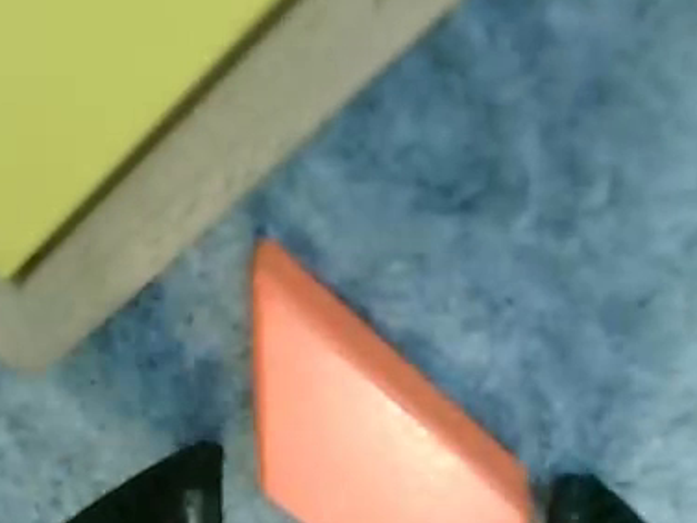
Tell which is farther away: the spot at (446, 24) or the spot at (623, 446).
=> spot at (623, 446)
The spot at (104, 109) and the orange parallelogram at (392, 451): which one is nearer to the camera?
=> spot at (104, 109)
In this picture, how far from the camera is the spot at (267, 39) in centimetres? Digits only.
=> 7.6
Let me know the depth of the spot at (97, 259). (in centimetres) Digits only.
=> 8.8
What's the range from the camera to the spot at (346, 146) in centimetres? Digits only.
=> 9.1
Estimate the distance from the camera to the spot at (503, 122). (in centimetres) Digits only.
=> 8.8
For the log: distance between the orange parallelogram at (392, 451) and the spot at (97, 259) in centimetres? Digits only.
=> 4.3
